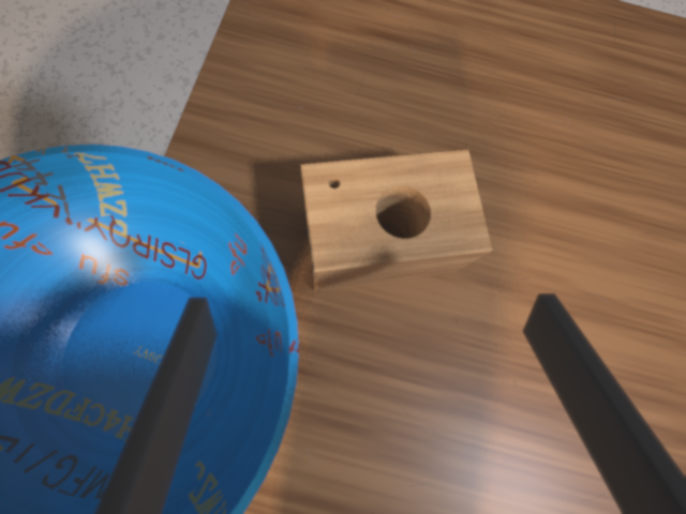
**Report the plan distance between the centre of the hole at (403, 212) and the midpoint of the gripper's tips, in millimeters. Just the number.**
46

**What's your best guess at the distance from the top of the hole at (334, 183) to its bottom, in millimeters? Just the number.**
7

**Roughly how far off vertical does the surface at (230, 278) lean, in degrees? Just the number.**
43

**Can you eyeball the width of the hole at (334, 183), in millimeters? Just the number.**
5

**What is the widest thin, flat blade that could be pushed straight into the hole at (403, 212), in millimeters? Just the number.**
21

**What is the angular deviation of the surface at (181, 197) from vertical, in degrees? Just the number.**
24

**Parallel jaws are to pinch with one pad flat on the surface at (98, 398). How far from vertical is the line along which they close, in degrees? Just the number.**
0

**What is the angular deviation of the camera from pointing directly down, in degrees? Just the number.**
15

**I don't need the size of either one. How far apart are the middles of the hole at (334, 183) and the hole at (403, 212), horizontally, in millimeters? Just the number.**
28

